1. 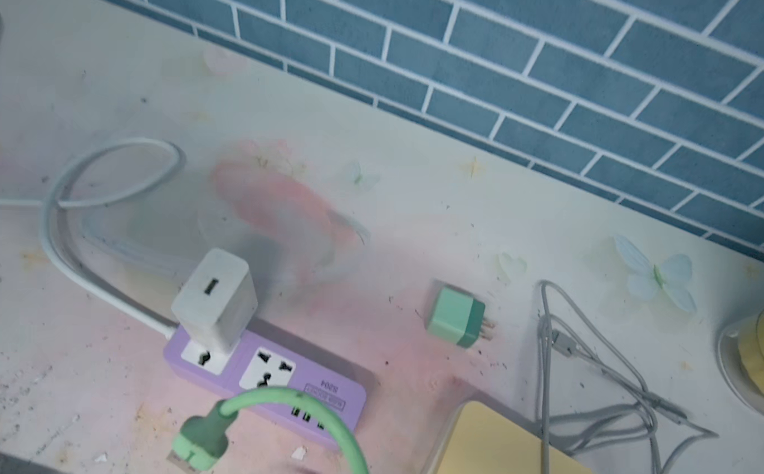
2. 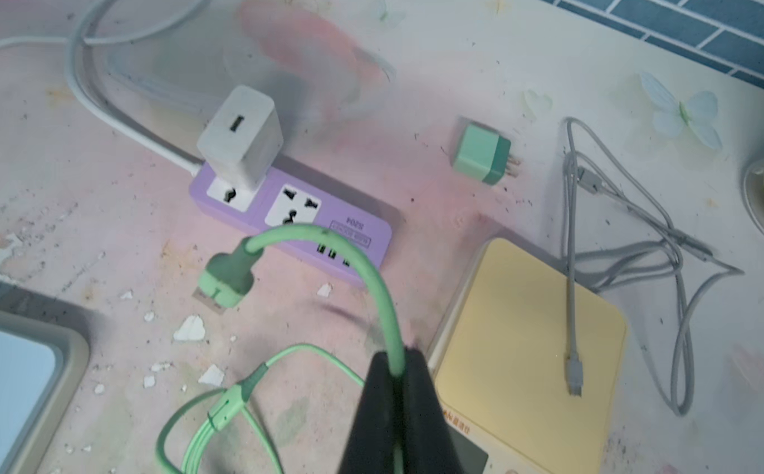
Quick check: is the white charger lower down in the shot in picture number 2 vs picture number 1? No
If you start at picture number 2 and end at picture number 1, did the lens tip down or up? Up
